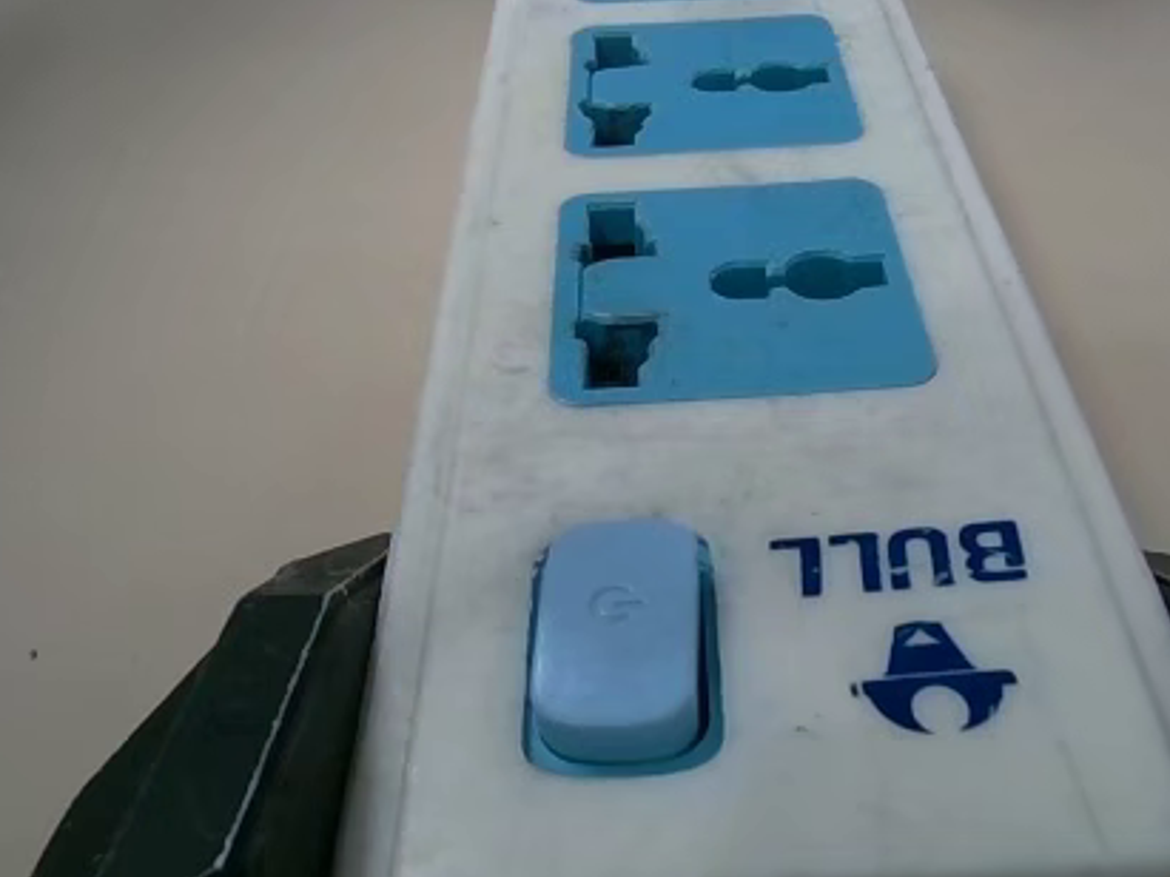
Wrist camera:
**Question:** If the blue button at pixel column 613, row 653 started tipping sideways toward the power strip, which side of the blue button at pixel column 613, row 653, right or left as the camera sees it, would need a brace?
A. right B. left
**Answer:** A.

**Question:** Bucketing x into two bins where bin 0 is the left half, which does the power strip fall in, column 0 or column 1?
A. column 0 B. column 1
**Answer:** B.

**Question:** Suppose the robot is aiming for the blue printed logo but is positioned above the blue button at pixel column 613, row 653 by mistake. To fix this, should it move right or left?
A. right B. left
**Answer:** A.

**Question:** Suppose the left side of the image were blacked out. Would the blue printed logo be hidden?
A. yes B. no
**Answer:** B.

